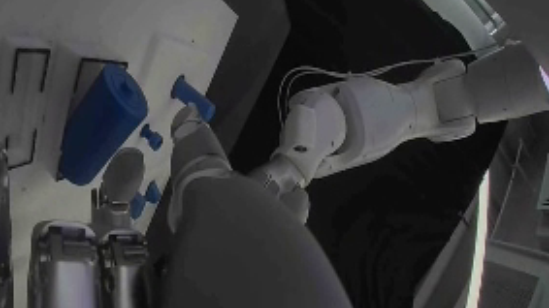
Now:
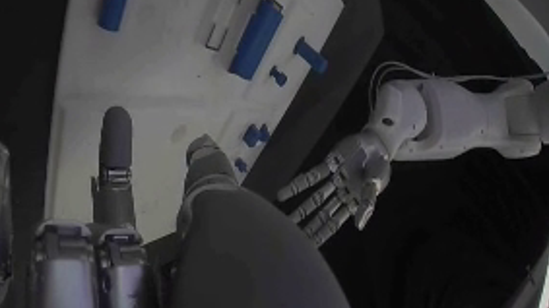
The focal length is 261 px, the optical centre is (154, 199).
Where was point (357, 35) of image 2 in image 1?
[259, 44]
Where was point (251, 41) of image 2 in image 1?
[77, 137]
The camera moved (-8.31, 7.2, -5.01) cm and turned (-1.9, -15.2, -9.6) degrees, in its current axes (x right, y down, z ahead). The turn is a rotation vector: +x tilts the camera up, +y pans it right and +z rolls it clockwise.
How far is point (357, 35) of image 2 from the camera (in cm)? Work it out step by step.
Match in image 1: (259, 44)
Lens distortion: too large to triangulate
Depth by eye ≈ 40.1 cm
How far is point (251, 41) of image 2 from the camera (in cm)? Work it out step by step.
Match in image 1: (77, 137)
Lens distortion: too large to triangulate
Depth by eye ≈ 20.2 cm
